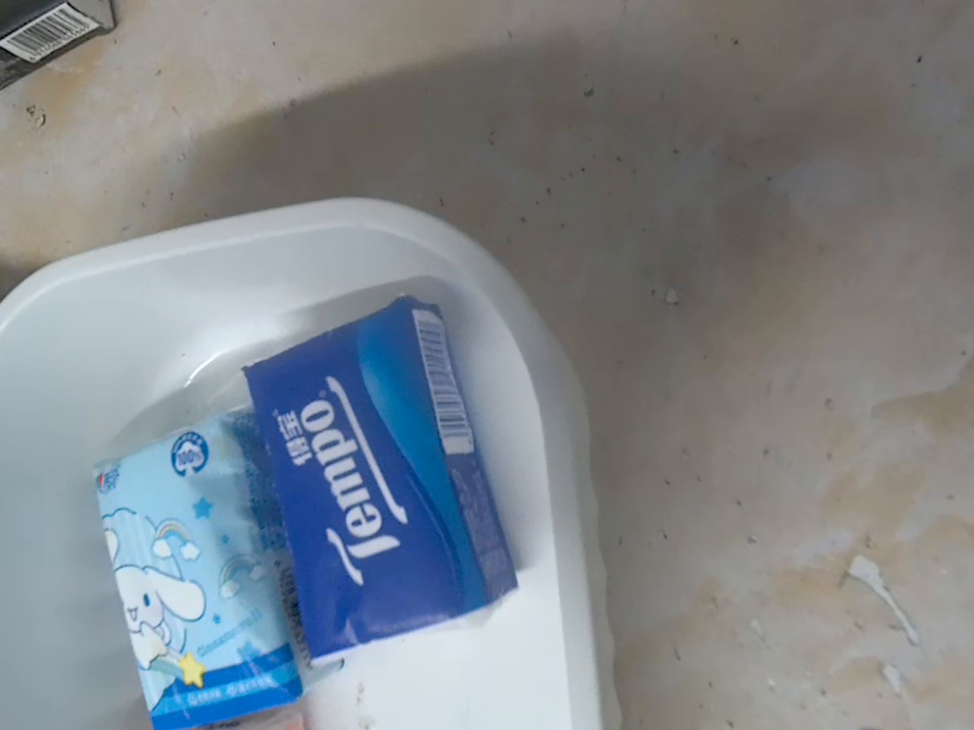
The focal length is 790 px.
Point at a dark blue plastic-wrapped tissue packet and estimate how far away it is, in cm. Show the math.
Pixel: (357, 401)
Opposite edges: (279, 500), (476, 444)
Span in pixels = √((476 - 279)² + (500 - 444)²) = 205 px
True span ≈ 5.0 cm
Depth = focal length · true span / span in pixels = 790 · 5.0 / 205 = 19.3 cm
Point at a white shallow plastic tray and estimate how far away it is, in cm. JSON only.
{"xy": [460, 725], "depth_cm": 21.3}
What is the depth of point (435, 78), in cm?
23.0
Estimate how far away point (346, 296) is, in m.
0.214
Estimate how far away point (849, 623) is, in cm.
18.4
